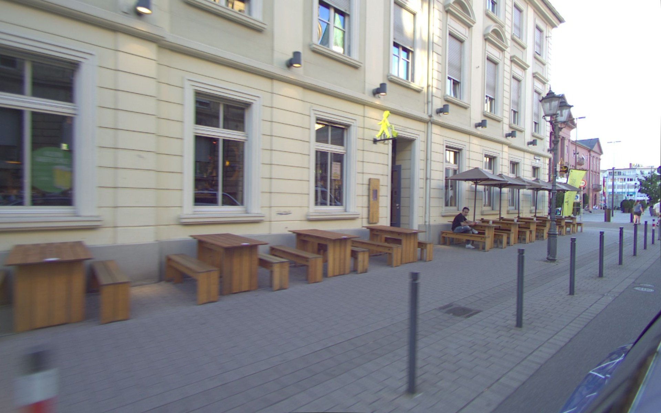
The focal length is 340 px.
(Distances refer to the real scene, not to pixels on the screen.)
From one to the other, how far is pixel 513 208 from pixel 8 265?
1716 centimetres

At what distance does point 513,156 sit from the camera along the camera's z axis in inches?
625

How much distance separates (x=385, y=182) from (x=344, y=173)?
147cm

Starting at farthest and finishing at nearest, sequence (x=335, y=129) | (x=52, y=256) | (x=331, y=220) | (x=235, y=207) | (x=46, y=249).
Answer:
(x=335, y=129) → (x=331, y=220) → (x=235, y=207) → (x=46, y=249) → (x=52, y=256)

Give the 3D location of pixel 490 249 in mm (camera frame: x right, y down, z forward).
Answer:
(5030, 1378, 10436)

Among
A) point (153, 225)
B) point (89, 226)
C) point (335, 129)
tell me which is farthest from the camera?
point (335, 129)

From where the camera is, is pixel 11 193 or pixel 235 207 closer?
pixel 11 193

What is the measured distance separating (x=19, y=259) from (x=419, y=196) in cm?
977

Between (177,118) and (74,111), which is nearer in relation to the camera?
(74,111)

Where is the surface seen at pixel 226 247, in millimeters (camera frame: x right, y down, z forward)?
(-1514, 662, 5161)

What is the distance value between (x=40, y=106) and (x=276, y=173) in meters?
4.04

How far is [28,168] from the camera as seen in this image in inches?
192

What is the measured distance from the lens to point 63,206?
5.16 metres

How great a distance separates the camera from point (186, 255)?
6.19 meters

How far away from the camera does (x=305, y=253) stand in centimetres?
753

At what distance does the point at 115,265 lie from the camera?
5253 mm

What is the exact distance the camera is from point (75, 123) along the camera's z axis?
5.13m

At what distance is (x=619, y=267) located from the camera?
8036 mm

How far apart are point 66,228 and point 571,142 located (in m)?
84.2

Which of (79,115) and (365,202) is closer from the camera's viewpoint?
(79,115)

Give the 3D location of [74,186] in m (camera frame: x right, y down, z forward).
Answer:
(-3.83, -0.24, 5.20)

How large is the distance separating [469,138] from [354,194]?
6.38 m

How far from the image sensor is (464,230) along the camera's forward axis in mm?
11089
